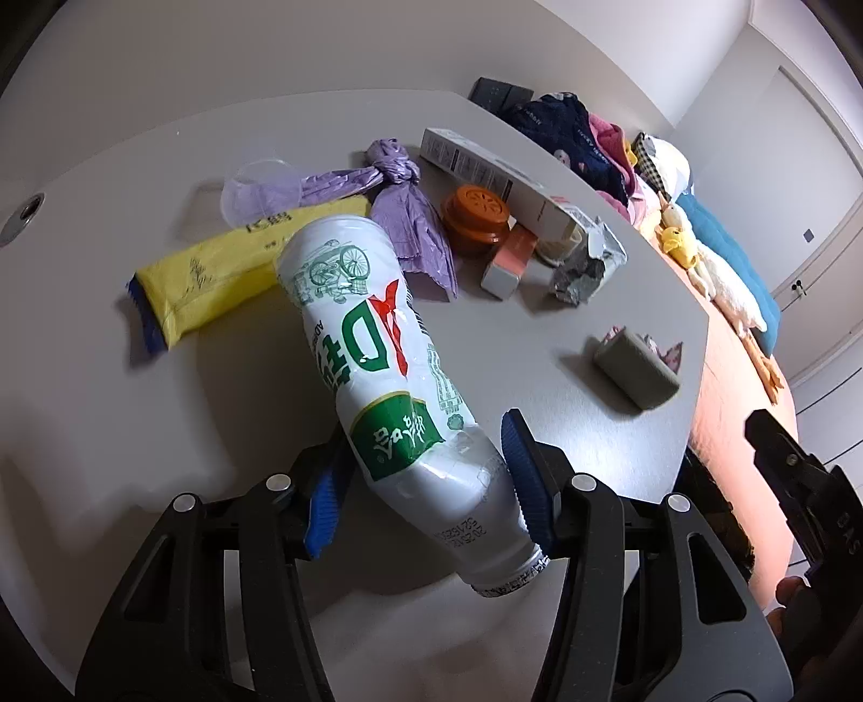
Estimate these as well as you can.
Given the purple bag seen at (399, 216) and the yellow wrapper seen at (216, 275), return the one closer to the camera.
the yellow wrapper
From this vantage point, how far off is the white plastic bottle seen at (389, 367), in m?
0.091 m
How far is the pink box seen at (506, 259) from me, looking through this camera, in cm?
18.2 cm
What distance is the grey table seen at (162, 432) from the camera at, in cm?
9.5 cm
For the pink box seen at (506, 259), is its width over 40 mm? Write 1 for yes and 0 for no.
0
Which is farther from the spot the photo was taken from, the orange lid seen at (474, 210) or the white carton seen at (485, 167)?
the white carton
